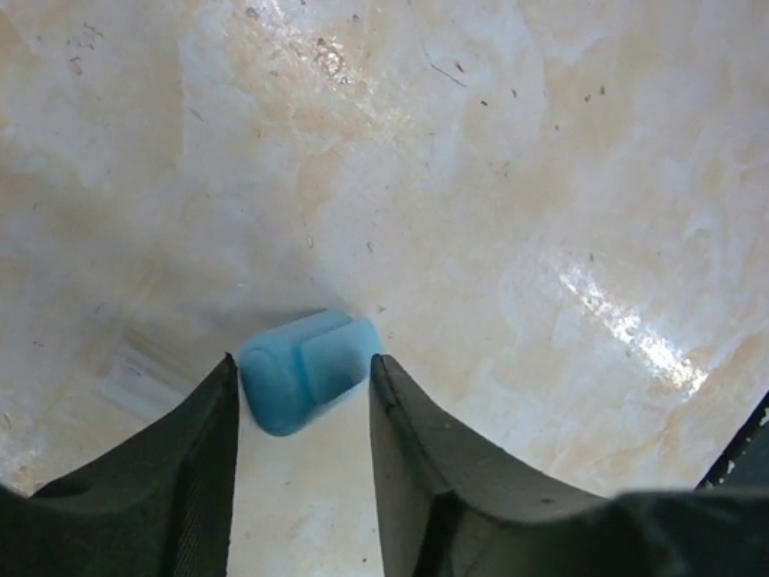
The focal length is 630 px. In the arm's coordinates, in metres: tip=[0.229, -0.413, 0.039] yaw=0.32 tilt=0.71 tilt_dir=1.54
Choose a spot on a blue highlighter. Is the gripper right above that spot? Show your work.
Blue highlighter: pixel (305, 361)
Spot straight below the gripper: (308, 370)
Offset right in the picture ≈ 0.000 m
Offset up in the picture ≈ 0.002 m
Picture right, in the arm's axes = (cos(yaw), sin(yaw)) = (cos(0.32), sin(0.32)) = (0.949, 0.315)
Picture up, in the arm's axes = (-sin(yaw), cos(yaw)) = (-0.315, 0.949)
Move = offset right × picture right + offset up × picture up = 0.000 × (0.949, 0.315) + 0.002 × (-0.315, 0.949) = (-0.001, 0.002) m
Target = tip + move = (0.229, -0.413) + (-0.001, 0.002) = (0.228, -0.411) m
Length of the move = √((-0.001)² + 0.002²) = 0.002 m
Lined up (within 0.02 m)? 0.002 < 0.02, so yes
